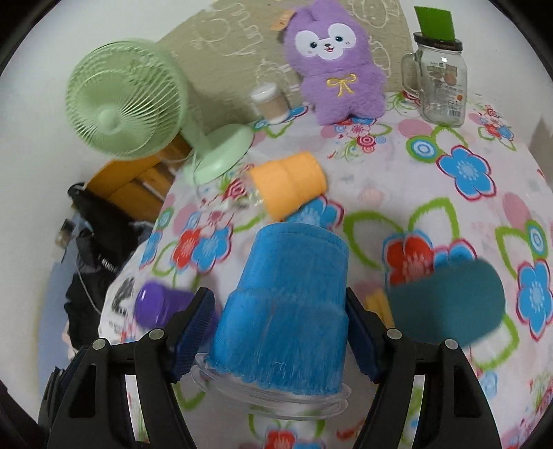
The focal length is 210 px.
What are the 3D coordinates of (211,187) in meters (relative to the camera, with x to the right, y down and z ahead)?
(-0.113, -0.086, 0.360)

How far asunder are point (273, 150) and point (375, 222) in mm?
215

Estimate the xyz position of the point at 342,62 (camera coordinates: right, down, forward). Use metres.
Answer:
(0.094, -0.243, 0.213)

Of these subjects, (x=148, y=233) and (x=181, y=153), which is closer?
(x=181, y=153)

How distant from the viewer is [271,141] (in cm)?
35.1

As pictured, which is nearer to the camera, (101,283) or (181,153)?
(181,153)

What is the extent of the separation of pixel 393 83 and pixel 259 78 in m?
0.264

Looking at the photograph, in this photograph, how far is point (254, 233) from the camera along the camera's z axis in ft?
0.858

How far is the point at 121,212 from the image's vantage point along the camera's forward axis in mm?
768

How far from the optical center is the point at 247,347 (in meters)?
0.069

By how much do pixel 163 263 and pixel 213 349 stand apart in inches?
11.33

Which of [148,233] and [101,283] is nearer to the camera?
[101,283]

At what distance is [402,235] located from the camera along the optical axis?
0.182 m

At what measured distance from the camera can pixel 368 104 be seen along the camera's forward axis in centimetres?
25.4

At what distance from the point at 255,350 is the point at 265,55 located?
1.435 ft

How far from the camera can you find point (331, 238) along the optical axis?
0.326ft

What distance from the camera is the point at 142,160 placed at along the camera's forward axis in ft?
1.663

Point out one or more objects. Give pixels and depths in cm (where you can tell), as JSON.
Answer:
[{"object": "blue cup", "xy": [283, 311], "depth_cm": 7.5}, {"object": "floral table", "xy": [449, 145]}]
